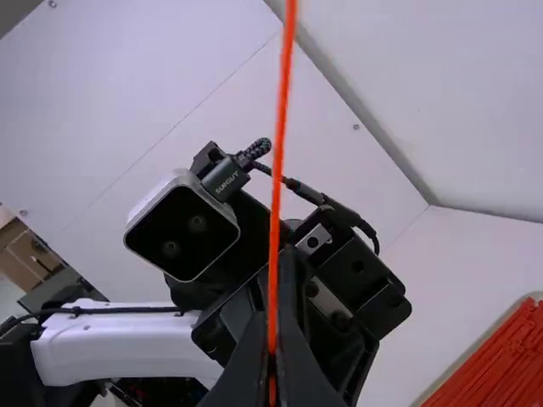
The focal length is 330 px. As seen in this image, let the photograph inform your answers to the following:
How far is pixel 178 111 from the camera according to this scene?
2.575ft

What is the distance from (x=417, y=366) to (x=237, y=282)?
1.639 feet

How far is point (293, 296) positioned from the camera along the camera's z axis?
13.5cm

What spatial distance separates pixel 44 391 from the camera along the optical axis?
28.3 centimetres

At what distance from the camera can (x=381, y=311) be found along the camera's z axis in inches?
6.42

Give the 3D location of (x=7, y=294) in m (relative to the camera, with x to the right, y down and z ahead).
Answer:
(-1.984, 0.653, 2.462)

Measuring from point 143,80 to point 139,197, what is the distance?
27.3 centimetres

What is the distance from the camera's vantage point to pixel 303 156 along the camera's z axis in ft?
2.748

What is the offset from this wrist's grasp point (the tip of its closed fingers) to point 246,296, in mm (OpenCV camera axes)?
(-13, 7, 63)

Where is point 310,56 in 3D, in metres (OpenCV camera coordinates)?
(0.093, -0.376, 0.825)

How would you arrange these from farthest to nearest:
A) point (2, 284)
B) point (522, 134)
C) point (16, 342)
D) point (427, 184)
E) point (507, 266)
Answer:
1. point (2, 284)
2. point (427, 184)
3. point (507, 266)
4. point (522, 134)
5. point (16, 342)

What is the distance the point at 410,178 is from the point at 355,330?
0.819 meters

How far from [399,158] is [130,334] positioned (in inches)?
31.14

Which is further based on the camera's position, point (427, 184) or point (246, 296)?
point (427, 184)

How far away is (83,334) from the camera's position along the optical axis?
0.272 metres

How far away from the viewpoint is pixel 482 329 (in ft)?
1.695

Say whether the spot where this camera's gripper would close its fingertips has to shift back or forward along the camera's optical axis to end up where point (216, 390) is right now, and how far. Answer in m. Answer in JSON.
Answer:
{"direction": "back", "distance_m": 0.038}

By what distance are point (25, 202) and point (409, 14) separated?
2.867 feet

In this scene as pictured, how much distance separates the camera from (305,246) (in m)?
0.175

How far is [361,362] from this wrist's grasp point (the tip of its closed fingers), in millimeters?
70

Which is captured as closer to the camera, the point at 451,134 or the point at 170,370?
the point at 170,370

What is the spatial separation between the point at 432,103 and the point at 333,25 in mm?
273

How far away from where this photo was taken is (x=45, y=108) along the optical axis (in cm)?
74.2

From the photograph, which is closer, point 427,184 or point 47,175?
point 47,175

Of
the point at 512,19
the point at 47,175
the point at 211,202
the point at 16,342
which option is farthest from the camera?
the point at 47,175

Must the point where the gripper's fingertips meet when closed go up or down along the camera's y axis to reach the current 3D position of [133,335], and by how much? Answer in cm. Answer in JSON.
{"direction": "down", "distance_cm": 6.9}

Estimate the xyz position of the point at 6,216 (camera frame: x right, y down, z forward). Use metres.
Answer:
(-1.984, 0.069, 2.452)
